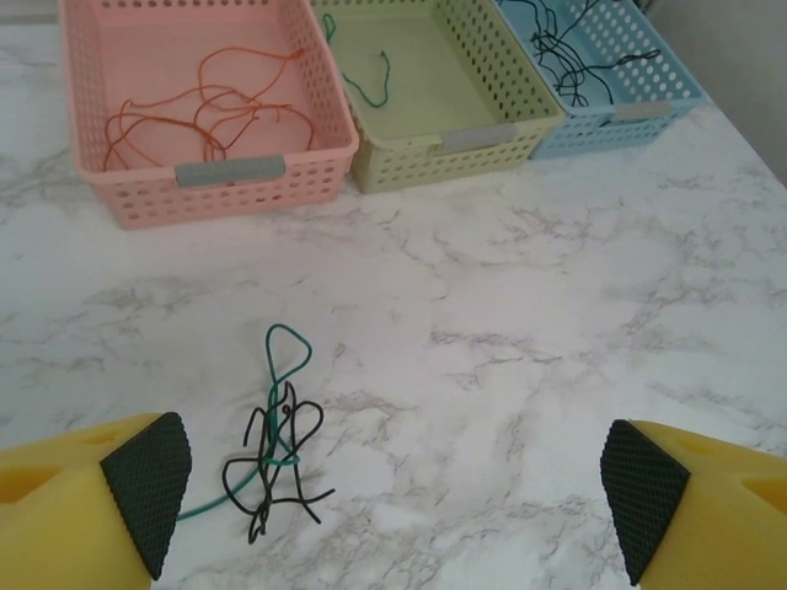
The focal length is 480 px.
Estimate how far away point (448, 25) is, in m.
0.597
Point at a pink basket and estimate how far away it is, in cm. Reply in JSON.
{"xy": [221, 184], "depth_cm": 38.5}
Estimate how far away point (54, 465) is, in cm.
7.2
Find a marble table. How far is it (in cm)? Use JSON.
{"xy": [517, 282], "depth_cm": 46.8}
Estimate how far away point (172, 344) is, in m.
0.373
